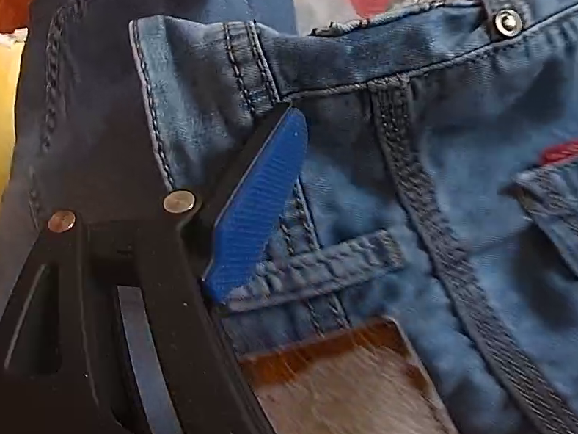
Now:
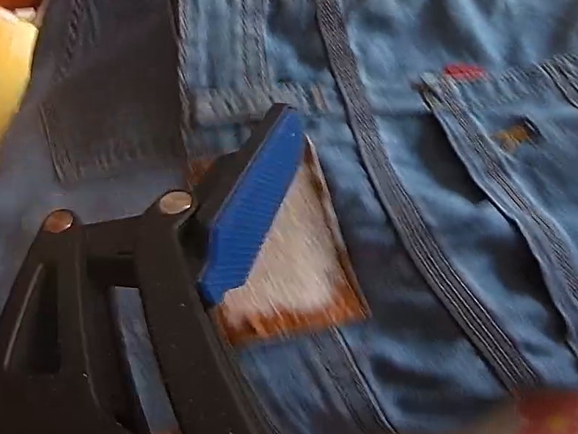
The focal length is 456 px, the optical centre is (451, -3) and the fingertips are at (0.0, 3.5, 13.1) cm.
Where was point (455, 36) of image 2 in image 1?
[552, 97]
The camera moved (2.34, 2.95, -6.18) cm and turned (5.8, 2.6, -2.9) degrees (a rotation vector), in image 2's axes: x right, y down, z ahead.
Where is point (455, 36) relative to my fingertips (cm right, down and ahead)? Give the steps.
Same point in image 1: (552, 97)
Lens distortion: small
With the camera's turn undone = (552, 97) rotated by (-5.8, -2.6, 2.9) degrees = (527, 150)
Parallax in y = 150 − 36 = 114 px
Pixels from centre = 150 − (-3) = 153 px
Depth = (focal length × move down − pixels from centre × move ahead) ÷ parallax = (456 × 2.95 − 153 × (-6.18)) ÷ 114 = (1345.2 − (-945.54)) ÷ 114 = 2290.74 ÷ 114 = 20.1 cm
Right of the camera = (x − centre x) × depth ÷ focal length = (455 − 451) × 20.1 ÷ 456 = 0.2 cm
Down from the camera = (y − centre y) × depth ÷ focal length = (36 − (-3)) × 20.1 ÷ 456 = 1.7 cm
From the fingertips = (right, down, depth) − fingertips = (0.2, 1.7, 20.1) − (0.0, 3.5, 13.1) = (0.2, -1.8, 7.0) cm
Is that point where the fingertips would close? no
